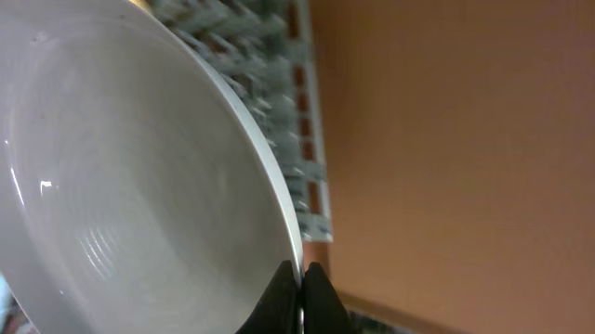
Judging by depth only, is the surface at (469, 222) nearer to the viewer than the surface at (516, 44)? No
Judge whether the surface at (354, 225) lies more than 40 centimetres away from the camera. Yes
quick check: the surface at (361, 80) or the surface at (400, 312) closer to cam? The surface at (361, 80)
How far is the surface at (441, 59) from where the picture was taken? 45.7 centimetres
